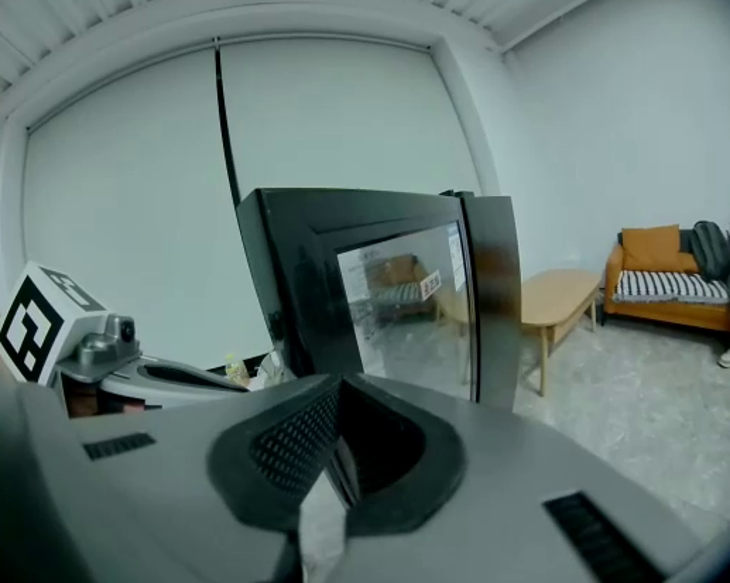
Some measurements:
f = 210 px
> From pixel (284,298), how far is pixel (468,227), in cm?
My estimate is 37.0 cm.
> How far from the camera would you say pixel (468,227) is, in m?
I'd say 0.368 m.
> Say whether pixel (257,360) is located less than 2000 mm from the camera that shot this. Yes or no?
Yes
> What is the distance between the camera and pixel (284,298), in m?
I'd estimate 0.110 m.
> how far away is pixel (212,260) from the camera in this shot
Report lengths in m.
Its depth is about 0.945 m.
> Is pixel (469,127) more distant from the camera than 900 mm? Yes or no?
Yes
